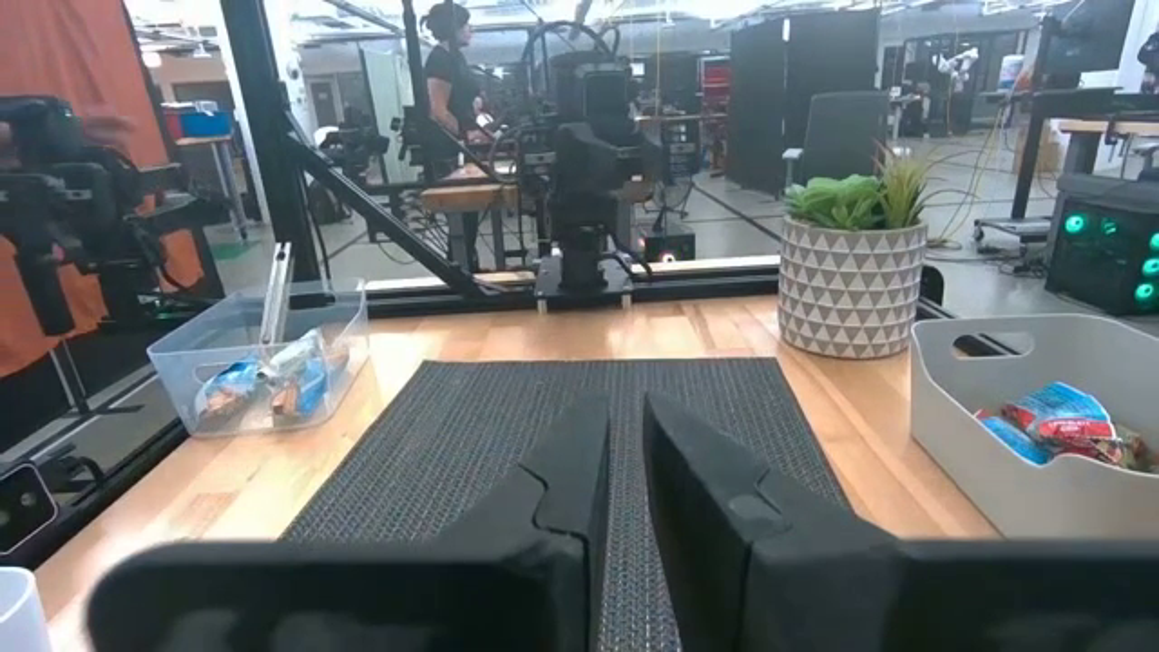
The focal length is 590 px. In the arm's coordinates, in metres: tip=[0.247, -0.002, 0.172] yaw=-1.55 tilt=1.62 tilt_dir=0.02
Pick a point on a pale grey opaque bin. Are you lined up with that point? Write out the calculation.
Pale grey opaque bin: pixel (1076, 497)
Spot straight below the gripper: below the picture
Error right in the picture ≈ 0.218 m
Error up in the picture ≈ 0.138 m
Picture right, in the arm's axes = (cos(yaw), sin(yaw)) = (cos(-1.55), sin(-1.55)) = (0.021, -1.000)
Picture up, in the arm's axes = (-sin(yaw), cos(yaw)) = (1.000, 0.021)
Move = error right · picture right + error up · picture up = 0.218 · (0.021, -1.000) + 0.138 · (1.000, 0.021) = (0.143, -0.215) m
Goal = tip + move = (0.247, -0.002) + (0.143, -0.215) = (0.390, -0.217) m
Distance to move = √(0.143² + (-0.215)²) = 0.258 m
Lined up (within 0.02 m)? 0.258 ≥ 0.02, so no
